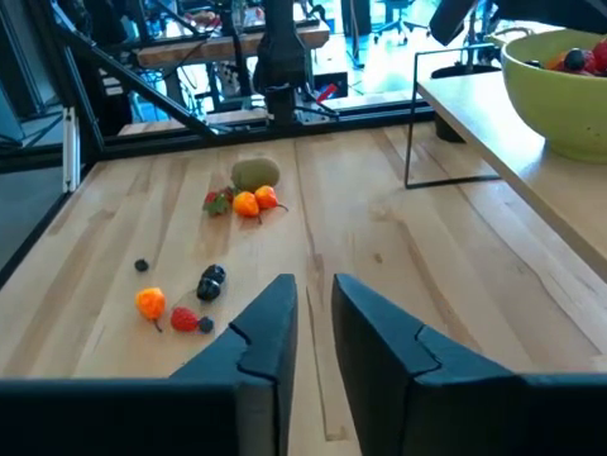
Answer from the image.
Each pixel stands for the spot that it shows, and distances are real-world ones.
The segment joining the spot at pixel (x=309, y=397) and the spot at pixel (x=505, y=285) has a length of 22 cm.
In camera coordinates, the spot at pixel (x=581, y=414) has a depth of 4 cm.
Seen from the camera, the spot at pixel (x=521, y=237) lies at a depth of 47 cm.
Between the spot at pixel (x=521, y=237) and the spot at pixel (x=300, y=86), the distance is 45 cm.
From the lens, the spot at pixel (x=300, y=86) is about 74 cm away.
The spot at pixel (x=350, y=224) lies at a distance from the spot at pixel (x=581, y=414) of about 48 cm.
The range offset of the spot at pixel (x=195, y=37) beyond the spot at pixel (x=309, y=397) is 133 cm.
